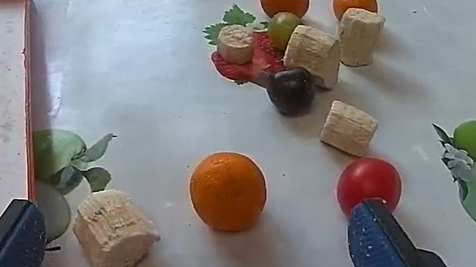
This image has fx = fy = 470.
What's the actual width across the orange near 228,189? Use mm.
I'd say 34 mm.

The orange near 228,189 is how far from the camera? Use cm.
Around 19.7 cm.

